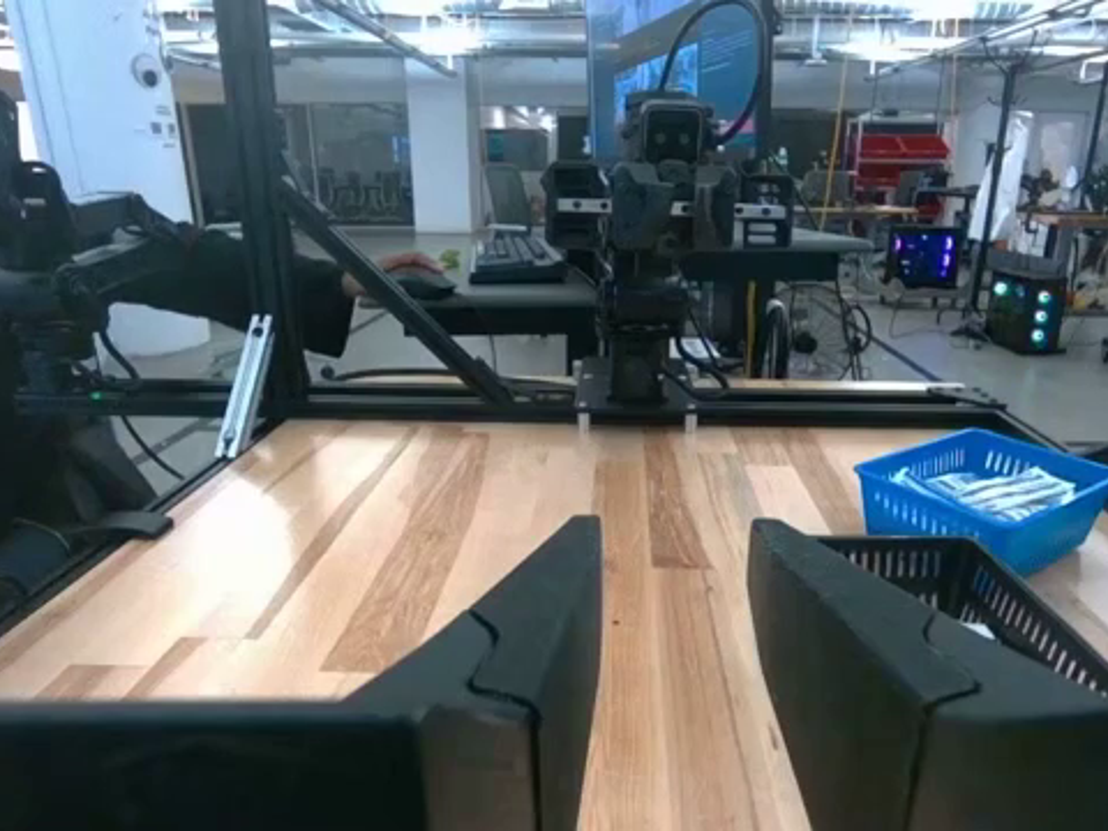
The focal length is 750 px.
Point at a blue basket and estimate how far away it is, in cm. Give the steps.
Position in the image: (1032, 541)
Edge pixels: (860, 464), (1090, 525)
Apparent span = sqrt((1090 - 860)^2 + (525 - 464)^2) = 238 px
True span ≈ 14.9 cm
Distance from the camera = focal length * true span / apparent span = 750 * 14.9 / 238 = 47.0 cm
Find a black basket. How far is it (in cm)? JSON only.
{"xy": [940, 569], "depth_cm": 41.7}
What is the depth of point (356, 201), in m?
4.07
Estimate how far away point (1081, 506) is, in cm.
46.8
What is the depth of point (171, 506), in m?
0.55
